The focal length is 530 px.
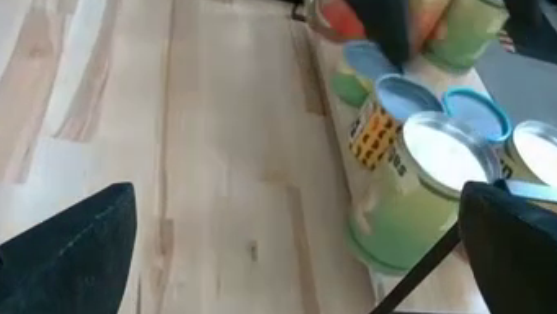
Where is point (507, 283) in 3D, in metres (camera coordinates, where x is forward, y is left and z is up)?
(0.093, -0.039, -0.021)

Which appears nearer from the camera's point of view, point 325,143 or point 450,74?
point 325,143

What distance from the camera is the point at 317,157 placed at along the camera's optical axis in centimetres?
50.3

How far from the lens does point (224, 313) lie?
0.37 metres

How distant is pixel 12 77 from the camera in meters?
0.45

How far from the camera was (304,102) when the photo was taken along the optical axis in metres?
0.55

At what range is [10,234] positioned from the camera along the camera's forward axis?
0.36 metres

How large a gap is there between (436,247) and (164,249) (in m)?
0.19

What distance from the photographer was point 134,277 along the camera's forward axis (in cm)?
36.9

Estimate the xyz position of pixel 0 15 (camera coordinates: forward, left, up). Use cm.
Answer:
(49.3, 26.8, 13.6)

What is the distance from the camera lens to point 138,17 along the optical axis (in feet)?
1.83

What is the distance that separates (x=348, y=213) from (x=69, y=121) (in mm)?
248

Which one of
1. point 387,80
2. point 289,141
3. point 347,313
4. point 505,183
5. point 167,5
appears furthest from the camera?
point 167,5

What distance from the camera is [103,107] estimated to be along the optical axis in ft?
1.51

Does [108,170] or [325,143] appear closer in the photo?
[108,170]

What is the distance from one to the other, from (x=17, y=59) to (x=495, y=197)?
0.47 metres

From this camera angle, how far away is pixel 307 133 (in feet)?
1.71

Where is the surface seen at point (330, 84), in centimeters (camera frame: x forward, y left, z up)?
(51.1, -5.0, 7.0)

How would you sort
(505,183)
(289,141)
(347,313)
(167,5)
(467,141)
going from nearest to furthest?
(505,183), (467,141), (347,313), (289,141), (167,5)

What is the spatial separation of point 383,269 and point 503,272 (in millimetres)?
301

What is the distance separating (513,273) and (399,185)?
0.26 metres

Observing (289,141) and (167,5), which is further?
(167,5)

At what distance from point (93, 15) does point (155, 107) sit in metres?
0.14
